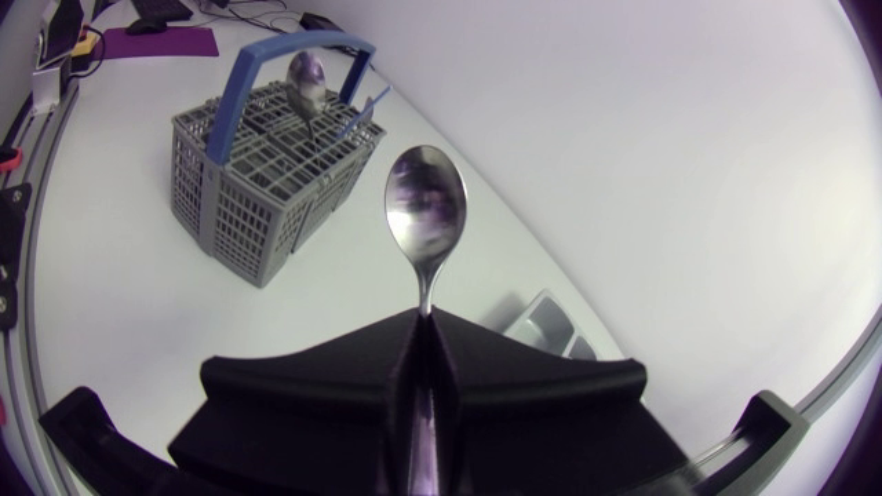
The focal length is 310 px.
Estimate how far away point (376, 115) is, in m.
0.72
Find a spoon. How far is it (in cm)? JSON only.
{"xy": [423, 183], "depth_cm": 9.9}
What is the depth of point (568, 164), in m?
0.66
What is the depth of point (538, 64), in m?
0.65
